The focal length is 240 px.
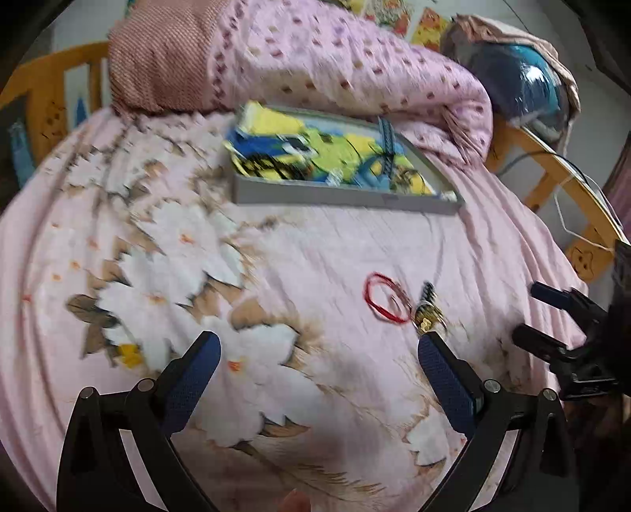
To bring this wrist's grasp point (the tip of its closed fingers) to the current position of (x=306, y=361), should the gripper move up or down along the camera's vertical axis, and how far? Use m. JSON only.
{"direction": "down", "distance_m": 0.029}

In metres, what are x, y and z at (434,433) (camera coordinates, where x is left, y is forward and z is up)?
(-0.089, 0.134, -0.127)

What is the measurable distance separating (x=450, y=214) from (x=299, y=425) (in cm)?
36.0

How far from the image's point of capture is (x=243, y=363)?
0.139 metres

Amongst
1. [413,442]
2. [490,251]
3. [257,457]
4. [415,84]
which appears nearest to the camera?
[257,457]

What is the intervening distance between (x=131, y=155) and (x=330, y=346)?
0.350 metres

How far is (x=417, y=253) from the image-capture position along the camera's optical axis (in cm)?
26.2

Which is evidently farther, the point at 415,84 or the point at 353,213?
the point at 415,84

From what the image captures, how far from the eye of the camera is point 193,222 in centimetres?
20.5

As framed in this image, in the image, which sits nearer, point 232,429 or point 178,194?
point 232,429

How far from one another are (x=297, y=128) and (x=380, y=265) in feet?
1.021

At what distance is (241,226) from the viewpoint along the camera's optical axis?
21.6 cm

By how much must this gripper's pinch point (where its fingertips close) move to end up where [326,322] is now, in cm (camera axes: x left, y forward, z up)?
(-0.7, 4.6, -0.8)

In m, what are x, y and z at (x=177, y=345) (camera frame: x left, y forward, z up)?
(0.092, 0.135, -0.053)

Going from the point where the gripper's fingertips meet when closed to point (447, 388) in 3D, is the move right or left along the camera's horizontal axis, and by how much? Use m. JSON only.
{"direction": "right", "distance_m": 0.050}

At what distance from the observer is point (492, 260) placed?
0.963 ft

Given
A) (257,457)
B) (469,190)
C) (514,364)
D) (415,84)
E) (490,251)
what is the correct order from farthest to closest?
(469,190) > (415,84) > (490,251) > (514,364) > (257,457)

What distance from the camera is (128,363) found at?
0.114 metres

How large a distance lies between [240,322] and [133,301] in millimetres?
87

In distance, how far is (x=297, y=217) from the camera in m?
0.244

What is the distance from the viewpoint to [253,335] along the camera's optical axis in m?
0.155

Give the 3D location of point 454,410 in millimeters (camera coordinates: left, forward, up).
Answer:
(-50, 66, -53)

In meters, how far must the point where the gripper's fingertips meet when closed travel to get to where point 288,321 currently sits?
0.044

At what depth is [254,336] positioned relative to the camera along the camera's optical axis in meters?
0.155

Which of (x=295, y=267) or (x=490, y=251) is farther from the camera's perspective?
(x=490, y=251)

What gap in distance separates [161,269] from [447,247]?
31.9 cm

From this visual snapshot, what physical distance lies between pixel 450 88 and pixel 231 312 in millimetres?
576
